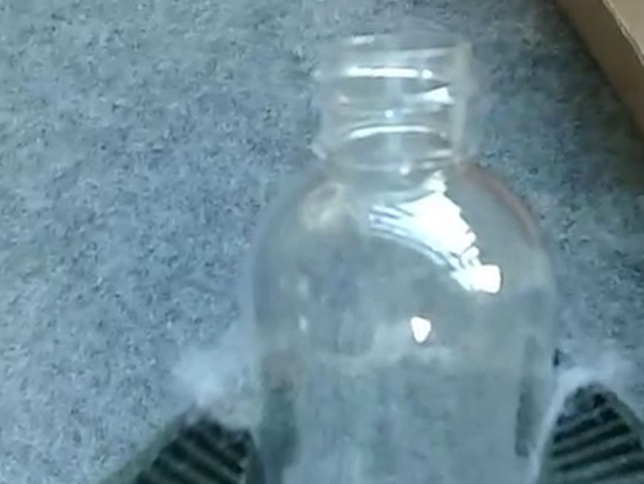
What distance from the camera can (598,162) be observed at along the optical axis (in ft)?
0.800

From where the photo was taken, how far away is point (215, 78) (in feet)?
0.952

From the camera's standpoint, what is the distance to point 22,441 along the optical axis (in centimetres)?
26.1

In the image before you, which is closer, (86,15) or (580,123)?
(580,123)

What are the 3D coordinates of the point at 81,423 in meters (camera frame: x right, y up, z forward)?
(-0.082, -0.062, 0.258)

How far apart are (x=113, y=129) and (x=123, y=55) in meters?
0.033

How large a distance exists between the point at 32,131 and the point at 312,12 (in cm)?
12.0

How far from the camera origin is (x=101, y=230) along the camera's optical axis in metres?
0.278

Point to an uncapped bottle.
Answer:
(403, 270)

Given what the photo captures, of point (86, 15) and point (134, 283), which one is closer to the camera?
point (134, 283)

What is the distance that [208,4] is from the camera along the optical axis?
30.4 cm

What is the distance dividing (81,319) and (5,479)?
0.193ft

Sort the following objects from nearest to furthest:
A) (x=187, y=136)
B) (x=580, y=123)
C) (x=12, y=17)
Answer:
(x=580, y=123)
(x=187, y=136)
(x=12, y=17)

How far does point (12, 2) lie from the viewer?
12.86 inches

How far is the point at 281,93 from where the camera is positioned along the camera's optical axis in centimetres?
28.3

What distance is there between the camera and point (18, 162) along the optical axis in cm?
29.8

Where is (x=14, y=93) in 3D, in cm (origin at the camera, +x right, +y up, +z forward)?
(-12.5, 6.0, 31.0)

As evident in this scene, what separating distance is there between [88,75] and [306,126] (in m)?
0.094
